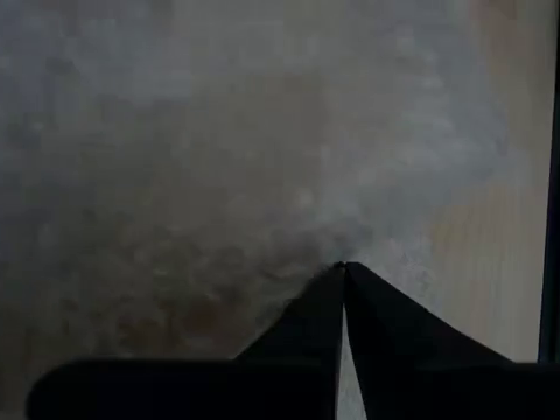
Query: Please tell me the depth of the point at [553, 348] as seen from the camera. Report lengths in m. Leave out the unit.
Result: 0.174
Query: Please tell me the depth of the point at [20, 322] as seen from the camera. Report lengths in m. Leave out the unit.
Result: 0.080
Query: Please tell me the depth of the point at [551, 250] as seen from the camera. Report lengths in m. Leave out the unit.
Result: 0.173
